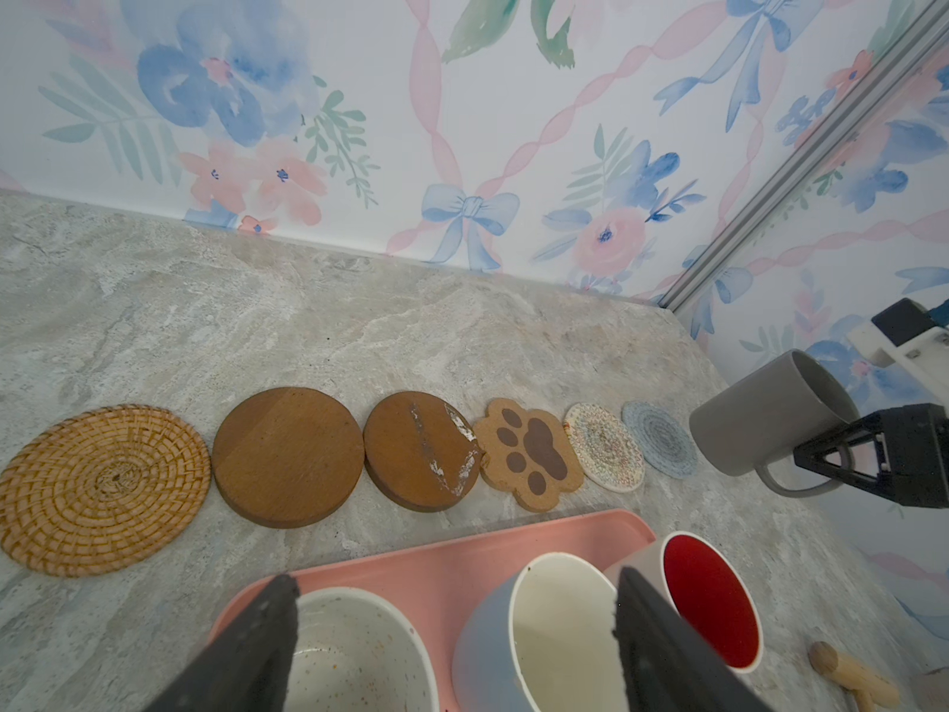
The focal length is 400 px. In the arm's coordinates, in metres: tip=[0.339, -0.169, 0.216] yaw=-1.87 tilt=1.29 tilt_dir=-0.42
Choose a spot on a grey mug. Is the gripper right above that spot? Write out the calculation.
Grey mug: at (766, 412)
Going straight down, the gripper lands at: (319, 708)
Offset right in the image ~ 0.350 m
Offset up in the image ~ 0.205 m
Image right, in the arm's axes = (cos(yaw), sin(yaw)) = (cos(-1.87), sin(-1.87)) = (-0.295, -0.956)
Image up, in the arm's axes = (-sin(yaw), cos(yaw)) = (0.956, -0.295)
Move = offset right * image right + offset up * image up = 0.350 * (-0.295, -0.956) + 0.205 * (0.956, -0.295) = (0.093, -0.395) m
Goal = tip + move = (0.339, -0.169) + (0.093, -0.395) = (0.432, -0.564) m
Length of the move = sqrt(0.093**2 + (-0.395)**2) = 0.406 m
Lined up (within 0.02 m)? 0.406 >= 0.02, so no
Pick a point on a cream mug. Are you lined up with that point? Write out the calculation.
Cream mug: at (357, 653)
Going straight down, the gripper lands at: (319, 708)
Offset right in the image ~ 0.011 m
Offset up in the image ~ 0.019 m
Image right, in the arm's axes = (cos(yaw), sin(yaw)) = (cos(-1.87), sin(-1.87)) = (-0.295, -0.956)
Image up, in the arm's axes = (-sin(yaw), cos(yaw)) = (0.956, -0.295)
Move = offset right * image right + offset up * image up = 0.011 * (-0.295, -0.956) + 0.019 * (0.956, -0.295) = (0.015, -0.016) m
Goal = tip + move = (0.339, -0.169) + (0.015, -0.016) = (0.354, -0.185) m
Length of the move = sqrt(0.015**2 + (-0.016)**2) = 0.022 m
Lined up (within 0.02 m)? 0.022 >= 0.02, so no
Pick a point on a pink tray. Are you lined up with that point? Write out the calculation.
Pink tray: at (444, 549)
Going straight down, the gripper lands at: (319, 708)
Offset right in the image ~ 0.071 m
Offset up in the image ~ 0.090 m
Image right, in the arm's axes = (cos(yaw), sin(yaw)) = (cos(-1.87), sin(-1.87)) = (-0.295, -0.956)
Image up, in the arm's axes = (-sin(yaw), cos(yaw)) = (0.956, -0.295)
Move = offset right * image right + offset up * image up = 0.071 * (-0.295, -0.956) + 0.090 * (0.956, -0.295) = (0.065, -0.094) m
Goal = tip + move = (0.339, -0.169) + (0.065, -0.094) = (0.404, -0.263) m
Length of the move = sqrt(0.065**2 + (-0.094)**2) = 0.114 m
Lined up (within 0.02 m)? 0.114 >= 0.02, so no
